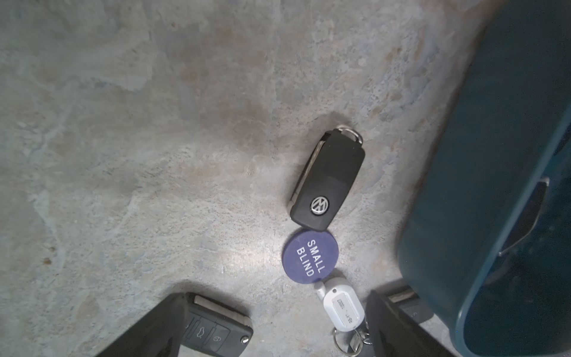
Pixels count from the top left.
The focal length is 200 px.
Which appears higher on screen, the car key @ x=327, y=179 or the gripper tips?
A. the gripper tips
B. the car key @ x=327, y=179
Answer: B
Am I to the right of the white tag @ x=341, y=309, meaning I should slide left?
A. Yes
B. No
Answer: B
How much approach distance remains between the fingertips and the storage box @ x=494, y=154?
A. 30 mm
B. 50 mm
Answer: B
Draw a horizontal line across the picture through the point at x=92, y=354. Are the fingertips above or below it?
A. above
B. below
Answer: A
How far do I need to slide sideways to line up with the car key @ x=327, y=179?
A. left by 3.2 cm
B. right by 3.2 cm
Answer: B
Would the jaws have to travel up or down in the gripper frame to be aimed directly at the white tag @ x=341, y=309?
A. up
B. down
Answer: B
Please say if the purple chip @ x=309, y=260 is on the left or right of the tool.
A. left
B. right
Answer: B
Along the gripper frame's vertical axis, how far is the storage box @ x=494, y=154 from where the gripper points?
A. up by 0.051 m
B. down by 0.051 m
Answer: A
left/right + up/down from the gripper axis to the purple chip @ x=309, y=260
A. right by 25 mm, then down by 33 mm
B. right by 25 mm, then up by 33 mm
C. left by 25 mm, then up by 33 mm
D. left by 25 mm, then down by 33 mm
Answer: A
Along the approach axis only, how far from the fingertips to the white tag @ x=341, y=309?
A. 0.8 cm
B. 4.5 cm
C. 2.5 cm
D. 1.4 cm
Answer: B
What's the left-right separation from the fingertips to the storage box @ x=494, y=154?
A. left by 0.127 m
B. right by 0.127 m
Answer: B
